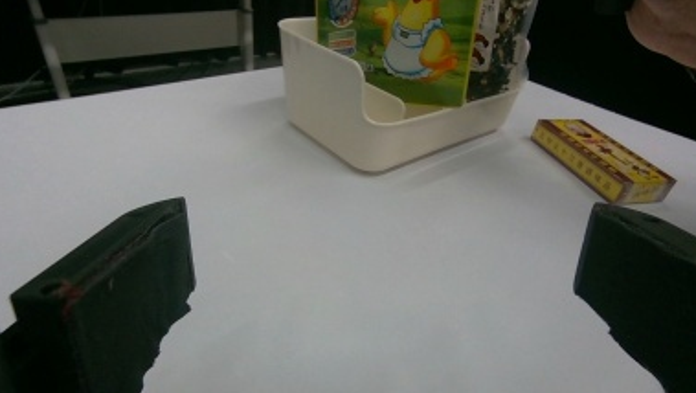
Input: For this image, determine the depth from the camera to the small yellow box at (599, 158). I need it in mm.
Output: approx. 359 mm
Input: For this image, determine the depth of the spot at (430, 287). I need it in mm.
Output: approx. 239 mm
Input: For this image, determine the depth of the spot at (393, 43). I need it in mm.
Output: approx. 326 mm
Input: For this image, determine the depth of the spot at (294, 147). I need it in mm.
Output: approx. 358 mm
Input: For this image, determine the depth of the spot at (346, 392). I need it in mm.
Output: approx. 180 mm
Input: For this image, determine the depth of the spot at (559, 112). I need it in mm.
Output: approx. 506 mm
